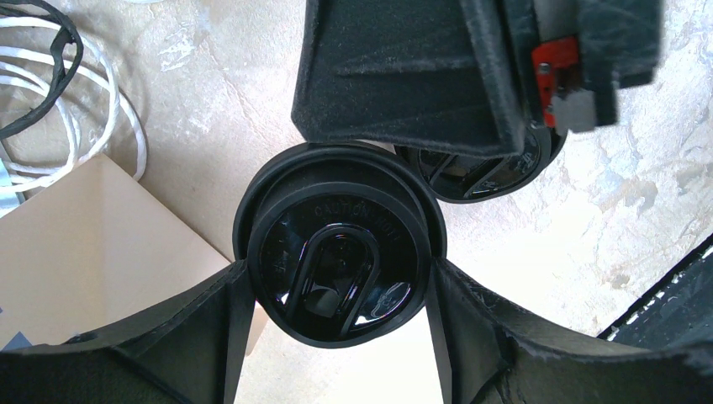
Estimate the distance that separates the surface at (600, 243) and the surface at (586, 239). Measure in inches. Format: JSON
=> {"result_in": 0.4}
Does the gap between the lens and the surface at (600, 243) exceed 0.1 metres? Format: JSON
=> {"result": true}
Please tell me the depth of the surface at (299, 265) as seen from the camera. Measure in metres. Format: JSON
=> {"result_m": 0.135}
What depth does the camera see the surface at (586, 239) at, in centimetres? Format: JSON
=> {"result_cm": 25.1}
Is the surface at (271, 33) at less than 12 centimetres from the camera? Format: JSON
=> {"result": false}
